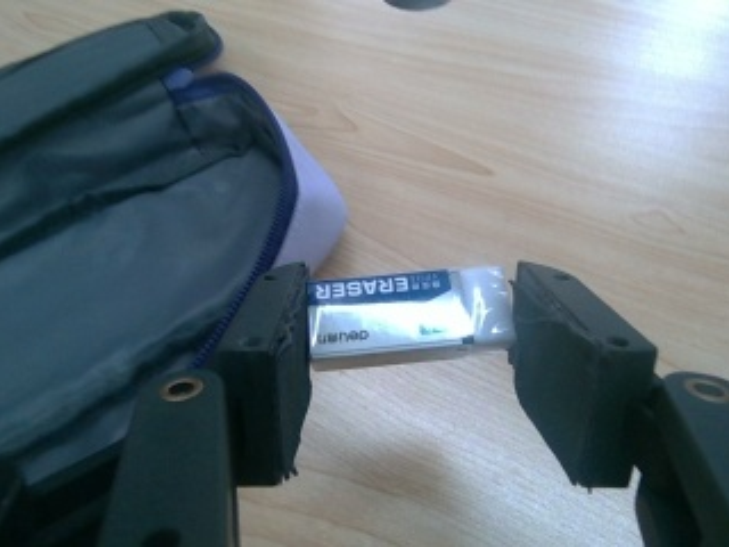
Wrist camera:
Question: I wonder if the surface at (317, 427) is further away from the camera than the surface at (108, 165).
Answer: no

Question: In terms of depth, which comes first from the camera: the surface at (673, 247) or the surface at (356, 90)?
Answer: the surface at (673, 247)

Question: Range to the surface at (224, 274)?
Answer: around 0.191 meters

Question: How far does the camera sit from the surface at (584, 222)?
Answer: around 0.214 meters

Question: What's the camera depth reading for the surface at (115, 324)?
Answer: around 0.188 meters

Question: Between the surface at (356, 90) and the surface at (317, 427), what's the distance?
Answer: around 0.181 meters

